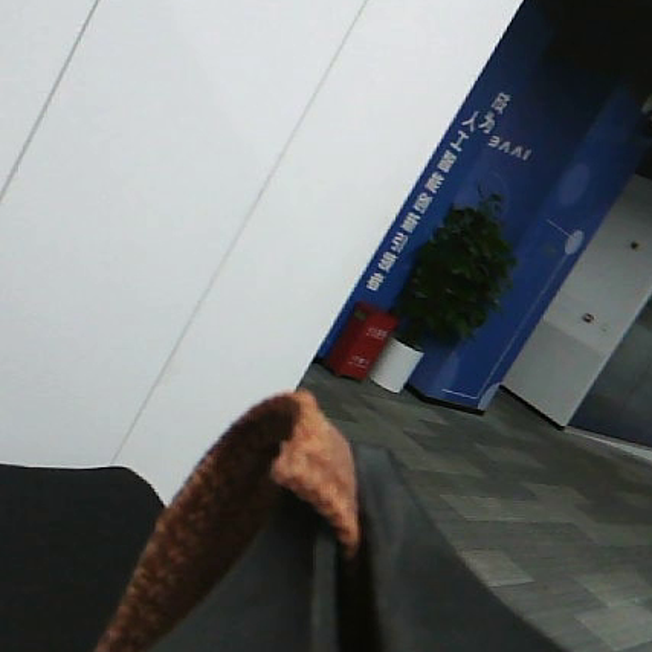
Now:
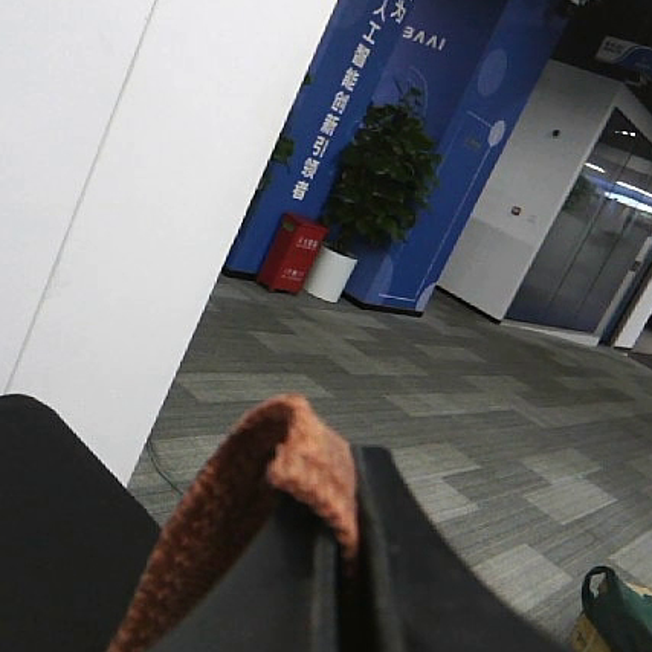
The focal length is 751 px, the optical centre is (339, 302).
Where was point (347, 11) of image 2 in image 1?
hidden
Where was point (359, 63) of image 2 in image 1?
[445, 168]
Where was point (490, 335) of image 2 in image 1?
[553, 441]
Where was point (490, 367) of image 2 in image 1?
[551, 474]
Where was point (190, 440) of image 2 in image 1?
hidden
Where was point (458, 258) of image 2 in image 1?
[525, 360]
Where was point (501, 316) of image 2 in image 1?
[565, 423]
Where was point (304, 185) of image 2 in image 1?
[380, 277]
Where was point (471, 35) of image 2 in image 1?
[554, 148]
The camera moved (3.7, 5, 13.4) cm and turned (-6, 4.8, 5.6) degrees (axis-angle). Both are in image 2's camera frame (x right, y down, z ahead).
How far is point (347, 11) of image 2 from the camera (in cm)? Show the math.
Match in image 1: hidden, so can't triangulate
Depth ≈ 468.2 cm
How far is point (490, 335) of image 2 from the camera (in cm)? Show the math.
Match in image 1: (553, 441)
Lens distortion: small
With the camera's turn undone = (553, 441) rotated by (6, -4.8, -5.6) degrees = (493, 341)
Disparity in y = 341 - 335 = 6 px, too small to triangulate
Depth ≈ 643.8 cm
